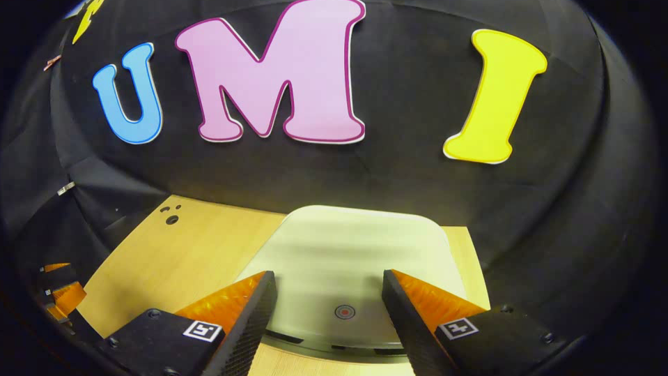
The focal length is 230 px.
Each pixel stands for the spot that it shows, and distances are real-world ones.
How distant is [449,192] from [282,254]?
1.341 feet

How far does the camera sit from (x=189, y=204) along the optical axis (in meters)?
0.69

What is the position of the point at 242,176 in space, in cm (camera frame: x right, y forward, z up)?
(-22.6, 52.3, 3.0)

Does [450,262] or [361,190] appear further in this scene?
[361,190]

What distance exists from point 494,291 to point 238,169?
911mm

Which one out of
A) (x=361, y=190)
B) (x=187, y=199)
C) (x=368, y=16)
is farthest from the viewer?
(x=187, y=199)

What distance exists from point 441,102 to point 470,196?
279mm

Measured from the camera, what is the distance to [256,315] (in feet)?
0.31

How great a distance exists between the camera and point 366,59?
28.3cm

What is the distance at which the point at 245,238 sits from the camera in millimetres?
571

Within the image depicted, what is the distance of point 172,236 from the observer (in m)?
0.55

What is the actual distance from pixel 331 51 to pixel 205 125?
0.31 metres

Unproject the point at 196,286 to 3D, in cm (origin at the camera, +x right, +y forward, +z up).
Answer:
(-32.7, 41.6, -27.3)

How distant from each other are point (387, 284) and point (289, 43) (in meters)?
0.37

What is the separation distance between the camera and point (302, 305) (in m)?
0.15

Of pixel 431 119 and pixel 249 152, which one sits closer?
pixel 431 119

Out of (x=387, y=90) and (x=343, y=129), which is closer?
(x=387, y=90)

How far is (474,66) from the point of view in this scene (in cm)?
25.1

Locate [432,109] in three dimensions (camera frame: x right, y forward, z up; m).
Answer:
(0.165, 0.327, 0.146)

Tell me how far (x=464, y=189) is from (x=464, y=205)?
0.228 feet

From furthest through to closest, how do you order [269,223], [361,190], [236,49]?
[269,223], [361,190], [236,49]

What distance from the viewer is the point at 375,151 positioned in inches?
16.15

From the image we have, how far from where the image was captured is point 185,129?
0.42 m
